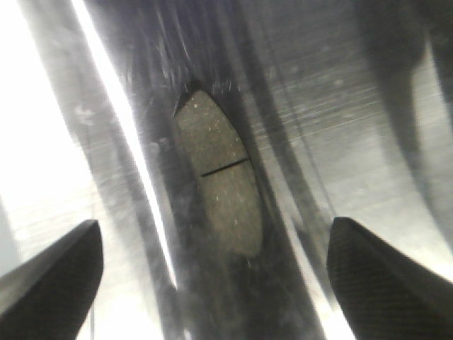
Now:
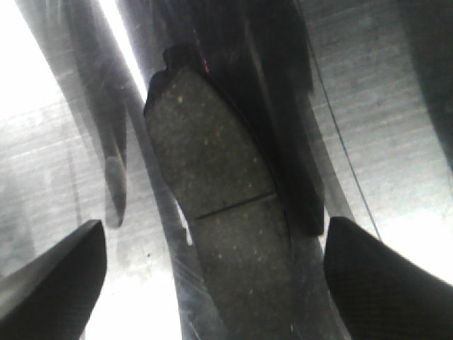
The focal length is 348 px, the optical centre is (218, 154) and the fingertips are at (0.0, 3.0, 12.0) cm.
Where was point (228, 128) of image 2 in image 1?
[221, 121]
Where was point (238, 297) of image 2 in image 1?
[228, 225]
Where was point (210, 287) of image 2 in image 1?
[211, 220]
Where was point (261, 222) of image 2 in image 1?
[241, 176]
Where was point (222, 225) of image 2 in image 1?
[218, 178]
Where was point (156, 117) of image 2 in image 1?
[182, 115]
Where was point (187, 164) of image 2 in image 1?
[199, 142]
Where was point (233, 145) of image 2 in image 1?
[224, 131]
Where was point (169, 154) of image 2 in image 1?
[189, 136]
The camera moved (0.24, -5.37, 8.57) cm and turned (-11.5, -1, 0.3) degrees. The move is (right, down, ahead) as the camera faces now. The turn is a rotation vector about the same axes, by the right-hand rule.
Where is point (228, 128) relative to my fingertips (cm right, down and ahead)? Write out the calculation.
In image 1: (221, 121)
Lens distortion: small
Without the rotation = (221, 121) rotated by (11.5, 1, -0.3) degrees = (227, 48)
Parallax in y = 48 - 128 = -80 px
Pixels from centre = 48 - 154 = -106 px
Depth = (focal length * move down - pixels from centre * move ahead) / parallax = (348 * (-5.37) - (-106) * 8.57) / (-80) = (-1868.76 - (-908.42)) / (-80) = -960.34 / (-80) = 12.0 cm
Right of the camera = (x - centre x) * depth / focal length = (228 - 218) * 12.0 / 348 = 0.3 cm
Down from the camera = (y - centre y) * depth / focal length = (128 - 154) * 12.0 / 348 = -0.9 cm
From the fingertips = (right, down, depth) - fingertips = (0.3, -0.9, 12.0) - (0.0, 3.0, 12.0) = (0.3, -3.9, 0.0) cm
Between the fingers? no
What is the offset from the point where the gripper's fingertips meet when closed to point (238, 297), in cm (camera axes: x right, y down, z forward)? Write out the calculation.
In image 1: (228, 225)
Lens distortion: small
Without the rotation = (228, 225) rotated by (11.5, 1, -0.3) degrees = (234, 154)
Parallax in y = 154 - 297 = -143 px
Pixels from centre = 154 - 154 = 0 px
Depth = (focal length * move down - pixels from centre * move ahead) / parallax = (348 * (-5.37) - 0 * 8.57) / (-143) = (-1868.76 - 0) / (-143) = -1868.76 / (-143) = 13.1 cm
Right of the camera = (x - centre x) * depth / focal length = (238 - 218) * 13.1 / 348 = 0.8 cm
Down from the camera = (y - centre y) * depth / focal length = (297 - 154) * 13.1 / 348 = 5.4 cm
From the fingertips = (right, down, depth) - fingertips = (0.8, 5.4, 13.1) - (0.0, 3.0, 12.0) = (0.8, 2.4, 1.1) cm
Between the fingers? no
